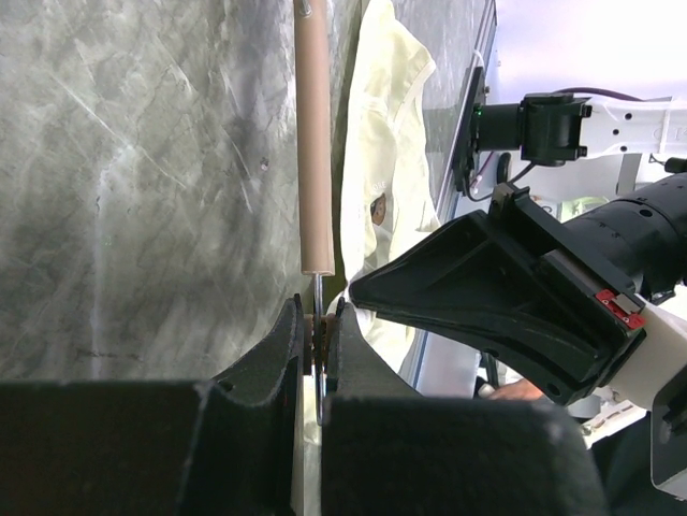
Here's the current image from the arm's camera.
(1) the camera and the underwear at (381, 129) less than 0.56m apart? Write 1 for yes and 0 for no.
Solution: 1
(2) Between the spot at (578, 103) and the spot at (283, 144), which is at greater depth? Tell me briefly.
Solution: The spot at (578, 103) is farther.
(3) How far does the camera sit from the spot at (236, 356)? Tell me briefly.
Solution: 0.188m, roughly.
